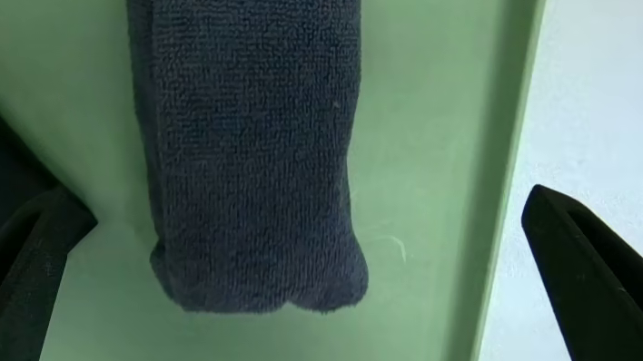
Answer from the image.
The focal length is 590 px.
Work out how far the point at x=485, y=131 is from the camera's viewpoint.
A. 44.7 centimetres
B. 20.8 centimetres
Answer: B.
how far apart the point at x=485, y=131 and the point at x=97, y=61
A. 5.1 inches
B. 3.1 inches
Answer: A.
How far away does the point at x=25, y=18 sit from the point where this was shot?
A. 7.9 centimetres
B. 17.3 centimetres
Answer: B.
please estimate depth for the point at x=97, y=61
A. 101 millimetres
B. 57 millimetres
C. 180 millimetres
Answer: C.
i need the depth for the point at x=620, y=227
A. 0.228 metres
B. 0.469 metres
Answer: A.
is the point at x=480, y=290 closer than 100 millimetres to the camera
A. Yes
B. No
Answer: B.
